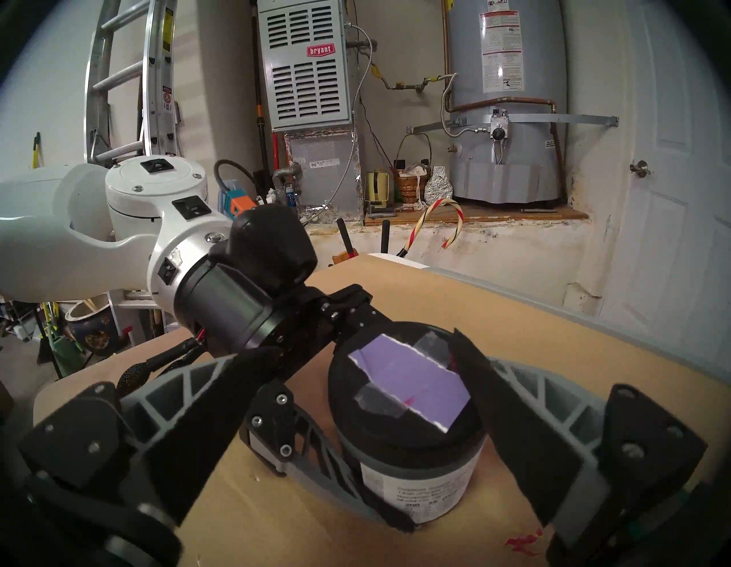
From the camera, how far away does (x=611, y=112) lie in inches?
37.85

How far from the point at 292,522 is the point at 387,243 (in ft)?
3.281

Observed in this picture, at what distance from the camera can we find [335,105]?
1106 mm

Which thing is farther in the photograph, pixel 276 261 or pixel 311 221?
pixel 311 221

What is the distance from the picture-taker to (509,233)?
1.271 m

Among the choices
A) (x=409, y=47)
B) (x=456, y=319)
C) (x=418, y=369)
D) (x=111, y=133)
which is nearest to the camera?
(x=418, y=369)

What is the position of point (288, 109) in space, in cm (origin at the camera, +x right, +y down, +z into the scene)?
(-31.2, -71.8, 112.6)

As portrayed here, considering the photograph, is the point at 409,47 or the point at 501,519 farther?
the point at 409,47

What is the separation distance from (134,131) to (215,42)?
0.576 meters

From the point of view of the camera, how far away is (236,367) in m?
0.088

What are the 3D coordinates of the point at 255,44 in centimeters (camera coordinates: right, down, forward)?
(-62.8, -136.8, 142.1)

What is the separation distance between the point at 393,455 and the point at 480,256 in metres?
1.352

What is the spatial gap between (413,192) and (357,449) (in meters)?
1.524

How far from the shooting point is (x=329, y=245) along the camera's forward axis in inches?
51.68

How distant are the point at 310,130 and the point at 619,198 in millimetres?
1424

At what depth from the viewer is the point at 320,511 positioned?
0.135m

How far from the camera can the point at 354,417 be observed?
104mm

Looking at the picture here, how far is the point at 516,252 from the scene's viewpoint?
51.55 inches

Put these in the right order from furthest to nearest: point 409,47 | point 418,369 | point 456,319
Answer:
point 409,47, point 456,319, point 418,369

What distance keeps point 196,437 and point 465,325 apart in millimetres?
251

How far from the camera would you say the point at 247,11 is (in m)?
1.297

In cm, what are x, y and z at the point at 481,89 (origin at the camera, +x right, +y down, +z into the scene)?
(57.0, -88.9, 119.9)

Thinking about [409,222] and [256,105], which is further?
[256,105]
